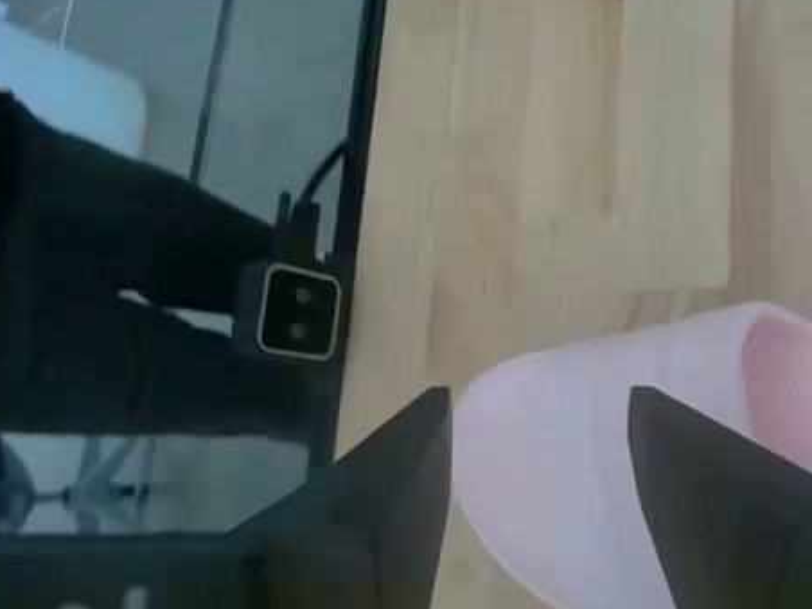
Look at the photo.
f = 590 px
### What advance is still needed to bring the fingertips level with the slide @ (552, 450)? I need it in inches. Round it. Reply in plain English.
To be level with the slide @ (552, 450), the gripper must still advance 3 inches.

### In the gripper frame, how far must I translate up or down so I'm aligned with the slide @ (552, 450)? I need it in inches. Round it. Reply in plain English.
In end-effector coordinates, the vertical delta from the gripper's pointing axis to the slide @ (552, 450) is 2 inches down.

